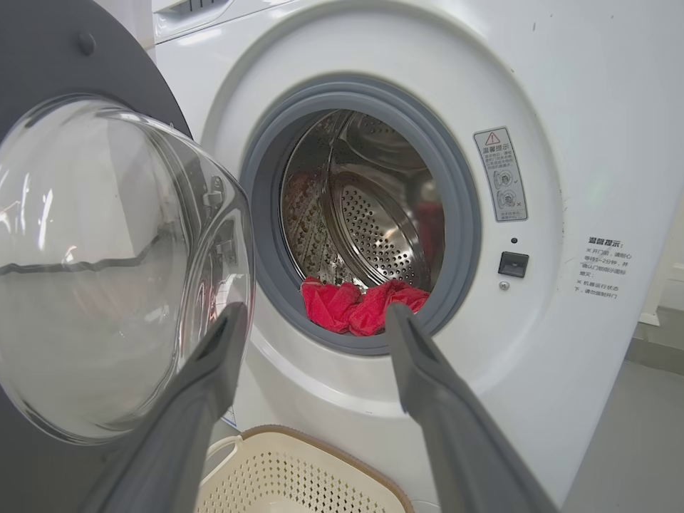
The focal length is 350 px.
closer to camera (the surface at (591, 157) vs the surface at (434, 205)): The surface at (591, 157)
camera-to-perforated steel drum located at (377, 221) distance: 31.8 inches
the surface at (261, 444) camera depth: 21.1 inches
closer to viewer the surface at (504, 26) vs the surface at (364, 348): The surface at (504, 26)
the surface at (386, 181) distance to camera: 30.2 inches
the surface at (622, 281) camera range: 11.0 inches
